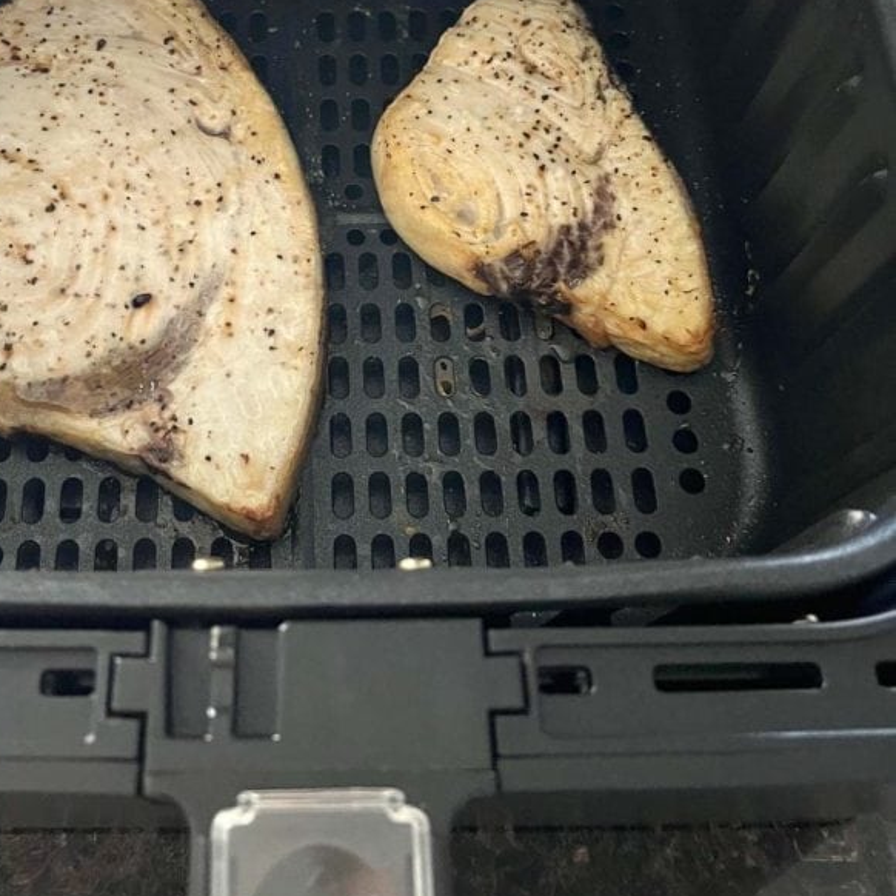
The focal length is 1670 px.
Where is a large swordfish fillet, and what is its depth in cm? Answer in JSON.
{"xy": [111, 236], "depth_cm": 39.7}
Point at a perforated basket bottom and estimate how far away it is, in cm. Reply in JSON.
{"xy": [397, 327], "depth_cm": 41.5}
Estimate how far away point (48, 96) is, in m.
0.413
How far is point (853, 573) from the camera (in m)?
0.306
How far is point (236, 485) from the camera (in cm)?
37.4
